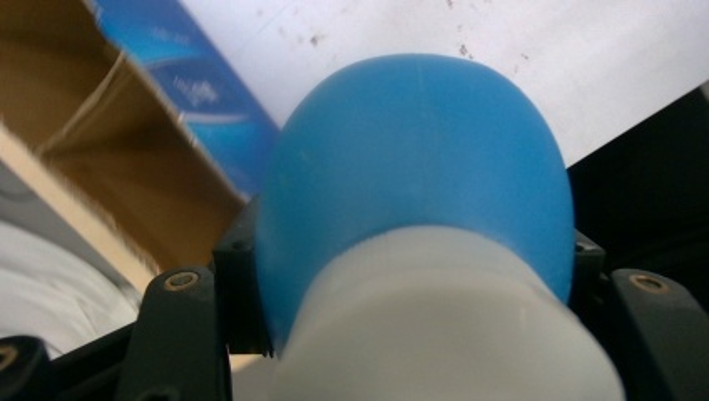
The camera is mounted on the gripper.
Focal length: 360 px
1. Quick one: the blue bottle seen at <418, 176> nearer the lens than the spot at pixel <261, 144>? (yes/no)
Yes.
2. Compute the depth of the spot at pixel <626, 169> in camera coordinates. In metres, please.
Around 0.514 metres.
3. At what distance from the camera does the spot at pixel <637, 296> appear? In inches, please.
Around 3.0 inches.
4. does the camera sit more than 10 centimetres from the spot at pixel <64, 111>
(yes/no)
Yes.
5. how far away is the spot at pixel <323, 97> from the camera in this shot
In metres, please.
Around 0.090 metres.
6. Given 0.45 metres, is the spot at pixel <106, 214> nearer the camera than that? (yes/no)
Yes.
